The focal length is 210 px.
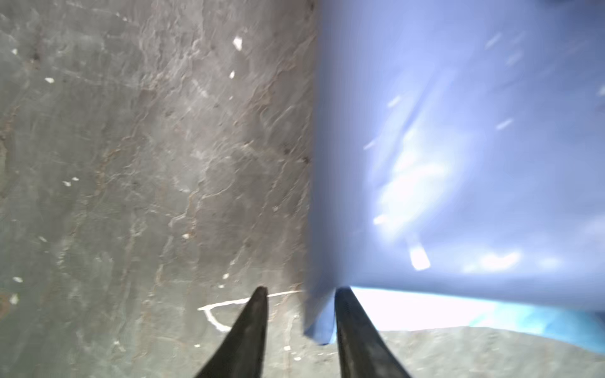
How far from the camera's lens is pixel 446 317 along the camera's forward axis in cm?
13.3

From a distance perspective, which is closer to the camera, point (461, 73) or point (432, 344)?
point (461, 73)

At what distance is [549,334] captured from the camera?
0.431ft

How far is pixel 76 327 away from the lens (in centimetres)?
14.4

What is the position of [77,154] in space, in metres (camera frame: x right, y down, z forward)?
(-0.139, -0.015, 0.131)

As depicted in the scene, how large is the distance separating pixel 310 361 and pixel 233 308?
61 mm

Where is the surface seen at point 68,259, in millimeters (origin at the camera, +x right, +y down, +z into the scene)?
(-153, 48, 139)

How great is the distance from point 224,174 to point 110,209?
0.078m

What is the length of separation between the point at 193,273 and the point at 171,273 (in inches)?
0.57

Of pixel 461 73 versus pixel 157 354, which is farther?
pixel 157 354

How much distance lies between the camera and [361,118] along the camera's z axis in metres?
0.122

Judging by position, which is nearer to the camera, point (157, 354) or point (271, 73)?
point (271, 73)

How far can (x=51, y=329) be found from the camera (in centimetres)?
14.5

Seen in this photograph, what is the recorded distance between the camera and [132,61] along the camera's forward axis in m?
0.124

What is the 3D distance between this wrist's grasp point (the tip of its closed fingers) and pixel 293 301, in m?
0.046

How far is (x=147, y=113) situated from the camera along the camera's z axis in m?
0.126

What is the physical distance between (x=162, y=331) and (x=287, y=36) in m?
0.192

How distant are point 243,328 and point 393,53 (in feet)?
0.453

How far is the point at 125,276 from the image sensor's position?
138mm

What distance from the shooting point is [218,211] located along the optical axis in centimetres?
13.1

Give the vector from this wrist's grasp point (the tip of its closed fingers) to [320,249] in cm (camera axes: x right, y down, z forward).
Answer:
(1.1, -1.1, 3.6)

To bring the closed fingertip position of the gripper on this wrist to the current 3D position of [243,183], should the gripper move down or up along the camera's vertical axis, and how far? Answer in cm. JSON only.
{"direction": "up", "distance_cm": 4.9}

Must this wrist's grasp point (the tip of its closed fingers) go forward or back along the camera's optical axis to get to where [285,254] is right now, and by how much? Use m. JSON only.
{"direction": "forward", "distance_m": 0.037}

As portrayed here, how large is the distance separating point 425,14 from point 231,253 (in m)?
0.168

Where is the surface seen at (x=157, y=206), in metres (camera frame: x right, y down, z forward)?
(-0.090, 0.015, 0.132)
